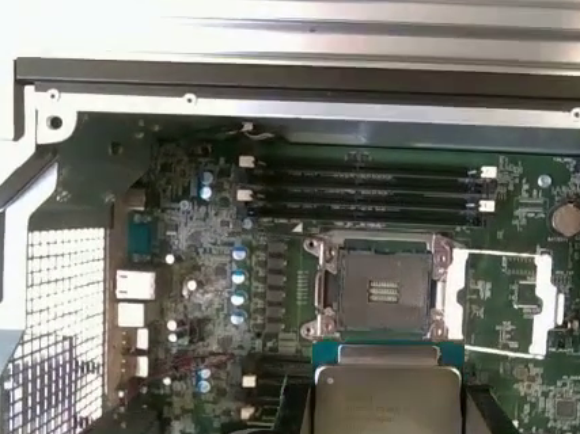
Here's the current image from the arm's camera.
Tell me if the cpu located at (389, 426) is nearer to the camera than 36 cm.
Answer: Yep
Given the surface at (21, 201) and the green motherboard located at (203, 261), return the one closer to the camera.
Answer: The surface at (21, 201).
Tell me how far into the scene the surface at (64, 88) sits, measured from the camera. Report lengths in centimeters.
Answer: I'd estimate 20.4 cm.
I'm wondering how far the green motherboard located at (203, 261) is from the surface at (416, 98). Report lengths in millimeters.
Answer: Estimated: 203 mm.
